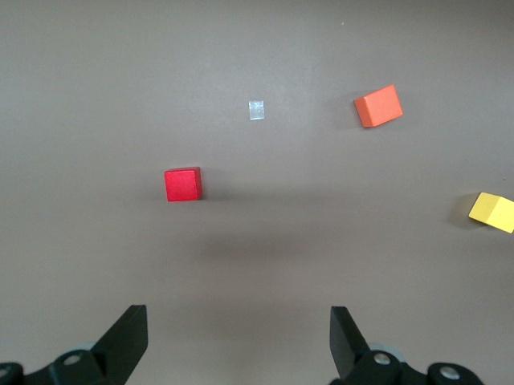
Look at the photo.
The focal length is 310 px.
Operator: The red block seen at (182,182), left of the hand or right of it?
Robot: Left
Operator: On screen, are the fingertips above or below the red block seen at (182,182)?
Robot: Below
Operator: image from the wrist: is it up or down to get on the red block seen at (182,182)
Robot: Up
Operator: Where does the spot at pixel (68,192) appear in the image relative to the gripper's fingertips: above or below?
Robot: Above
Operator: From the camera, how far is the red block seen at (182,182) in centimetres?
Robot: 49.3 cm
